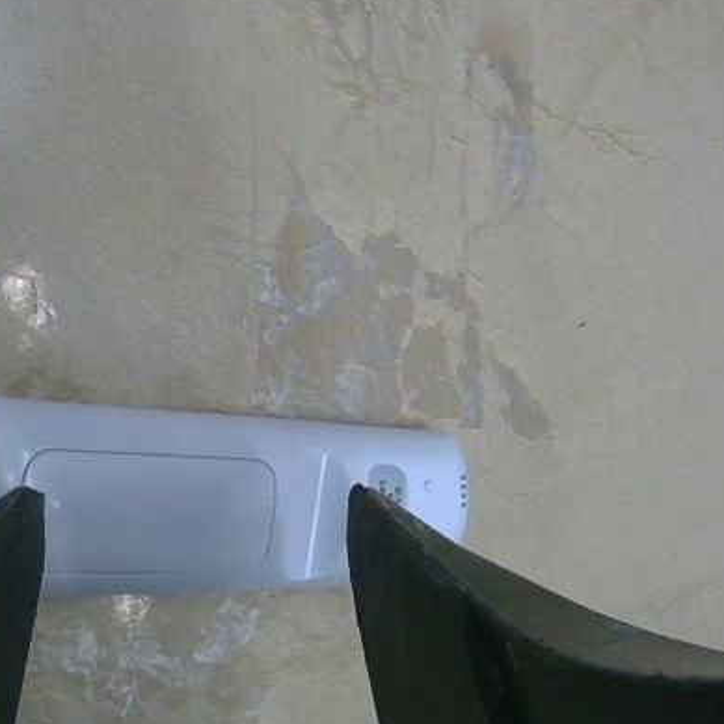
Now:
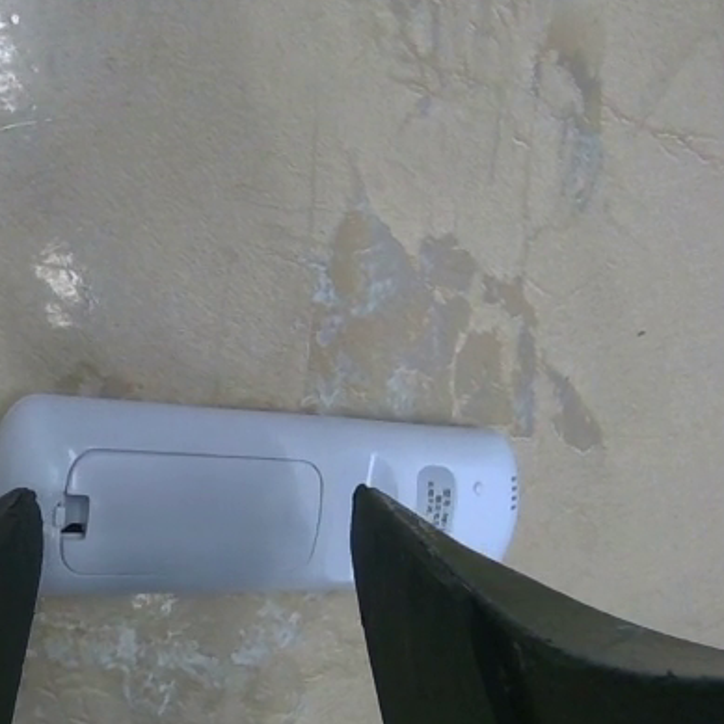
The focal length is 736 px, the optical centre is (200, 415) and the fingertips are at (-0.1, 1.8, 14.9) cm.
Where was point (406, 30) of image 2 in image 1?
[339, 36]
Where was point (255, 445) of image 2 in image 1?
[209, 445]
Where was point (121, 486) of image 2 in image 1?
[78, 487]
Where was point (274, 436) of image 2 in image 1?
[227, 436]
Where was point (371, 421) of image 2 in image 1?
[321, 418]
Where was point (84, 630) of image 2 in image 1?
[44, 633]
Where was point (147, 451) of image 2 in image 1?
[101, 451]
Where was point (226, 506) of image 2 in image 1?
[180, 505]
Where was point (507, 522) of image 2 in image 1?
[458, 518]
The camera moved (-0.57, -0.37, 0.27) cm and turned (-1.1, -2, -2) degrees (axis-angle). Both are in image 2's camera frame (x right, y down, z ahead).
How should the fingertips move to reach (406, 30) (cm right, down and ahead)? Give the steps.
Same point in image 1: (339, 36)
Lens distortion: small
With the camera's turn undone = (339, 36) rotated by (1.1, 2, 2) degrees = (381, 21)
Shift in x = 381 − 406 = -25 px
Pixels from centre = 381 − 200 = 181 px
Depth = (focal length × move right − pixels from centre × move ahead) ÷ shift = (736 × (-0.57) − 181 × 0.27) ÷ (-25) = (-419.52 − 48.87) ÷ (-25) = -468.39 ÷ (-25) = 18.7 cm
Right of the camera ≈ 5.3 cm
Down from the camera ≈ -9.9 cm
Offset = (right, down, depth) − fingertips = (5.3, -9.9, 18.7) − (-0.1, 1.8, 14.9) = (5.4, -11.7, 3.8) cm
Between the fingers? no
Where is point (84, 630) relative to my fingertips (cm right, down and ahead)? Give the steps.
Same point in image 1: (44, 633)
Lens distortion: small
With the camera's turn undone = (44, 633) rotated by (1.1, 2, 2) degrees = (64, 611)
Shift in x = 64 − 84 = -20 px
Pixels from centre = 64 − 200 = -136 px
Depth = (focal length × move right − pixels from centre × move ahead) ÷ shift = (736 × (-0.57) − (-136) × 0.27) ÷ (-20) = (-419.52 − (-36.72)) ÷ (-20) = -382.8 ÷ (-20) = 19.1 cm
Right of the camera = (x − centre x) × depth ÷ focal length = (84 − 200) × 19.1 ÷ 736 = -3.0 cm
Down from the camera = (y − centre y) × depth ÷ focal length = (630 − 415) × 19.1 ÷ 736 = 5.6 cm
Offset = (right, down, depth) − fingertips = (-3.0, 5.6, 19.1) − (-0.1, 1.8, 14.9) = (-2.9, 3.8, 4.2) cm
Between the fingers? no
